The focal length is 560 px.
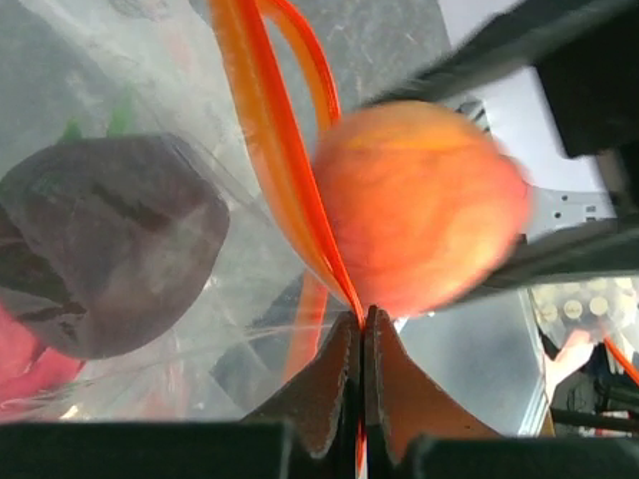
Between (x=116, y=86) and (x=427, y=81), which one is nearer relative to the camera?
(x=427, y=81)

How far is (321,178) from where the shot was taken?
0.521 feet

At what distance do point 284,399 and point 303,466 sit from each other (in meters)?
0.04

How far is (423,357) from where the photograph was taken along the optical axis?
677 mm

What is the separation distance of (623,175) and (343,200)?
99 mm

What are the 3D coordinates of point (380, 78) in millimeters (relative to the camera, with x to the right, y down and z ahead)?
(68, -180, 625)

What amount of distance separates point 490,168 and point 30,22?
0.30 m

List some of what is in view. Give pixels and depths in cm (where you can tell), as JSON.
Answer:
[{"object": "dark purple fruit", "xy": [96, 245], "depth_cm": 31.8}, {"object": "orange-red zipper", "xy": [254, 102]}]

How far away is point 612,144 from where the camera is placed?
17.7 centimetres

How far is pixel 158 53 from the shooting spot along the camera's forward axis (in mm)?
375

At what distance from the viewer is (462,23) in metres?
0.76

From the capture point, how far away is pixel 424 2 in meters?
0.71

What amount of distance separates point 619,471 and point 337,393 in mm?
61

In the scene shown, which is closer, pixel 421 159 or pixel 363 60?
pixel 421 159

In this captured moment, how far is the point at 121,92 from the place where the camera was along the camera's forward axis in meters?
0.35

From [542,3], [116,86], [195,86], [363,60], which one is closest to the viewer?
[542,3]

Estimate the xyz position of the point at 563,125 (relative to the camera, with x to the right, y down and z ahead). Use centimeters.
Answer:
(8.5, -4.0, 19.0)

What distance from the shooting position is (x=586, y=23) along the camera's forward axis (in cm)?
15.2
